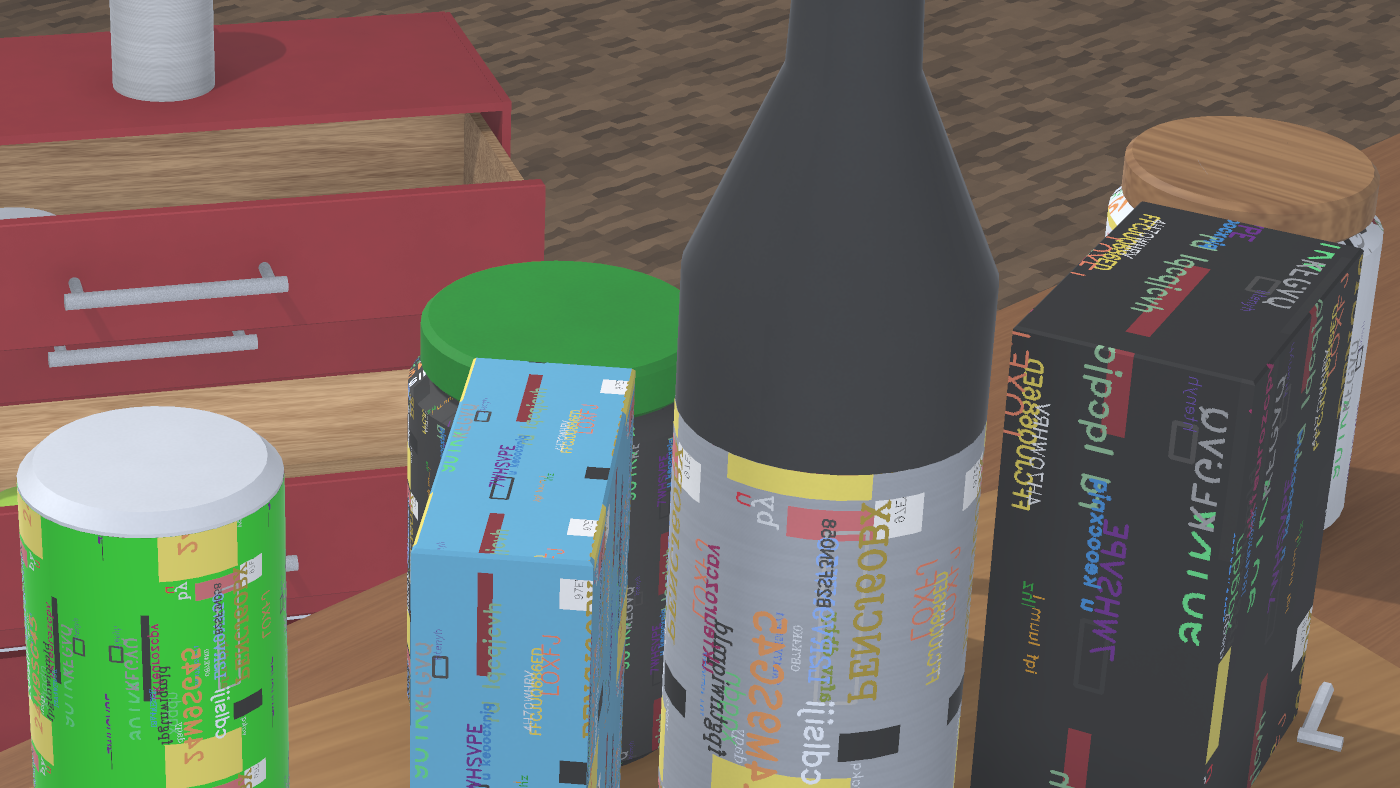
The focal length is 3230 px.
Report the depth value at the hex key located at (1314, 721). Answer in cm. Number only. 94
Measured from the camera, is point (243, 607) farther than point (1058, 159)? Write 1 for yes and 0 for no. 0
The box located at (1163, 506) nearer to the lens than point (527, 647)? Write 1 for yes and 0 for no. 0
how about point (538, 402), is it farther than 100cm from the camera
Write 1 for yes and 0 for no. 0
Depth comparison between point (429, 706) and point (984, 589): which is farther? point (984, 589)
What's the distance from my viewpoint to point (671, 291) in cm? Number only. 90
